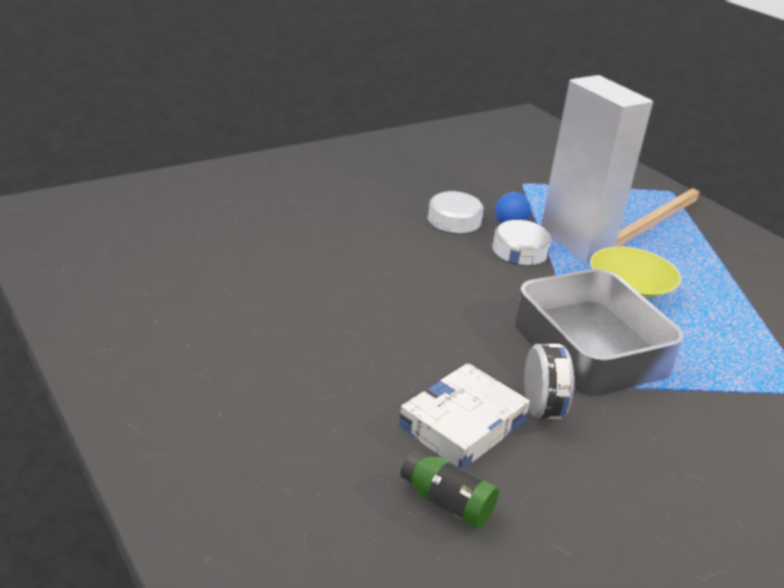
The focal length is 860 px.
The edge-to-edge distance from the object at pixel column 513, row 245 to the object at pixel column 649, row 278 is 6.8 cm.
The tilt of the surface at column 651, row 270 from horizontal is 41 degrees.
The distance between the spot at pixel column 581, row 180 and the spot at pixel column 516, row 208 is 11.9 cm.
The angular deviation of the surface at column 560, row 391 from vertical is 24 degrees.
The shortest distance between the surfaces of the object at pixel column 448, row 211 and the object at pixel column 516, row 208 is 2.1 cm.
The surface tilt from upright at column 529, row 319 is 0 degrees.
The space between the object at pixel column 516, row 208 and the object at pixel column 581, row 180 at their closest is 1.9 cm.
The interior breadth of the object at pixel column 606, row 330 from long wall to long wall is 14.2 cm.
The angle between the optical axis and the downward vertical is 57 degrees.
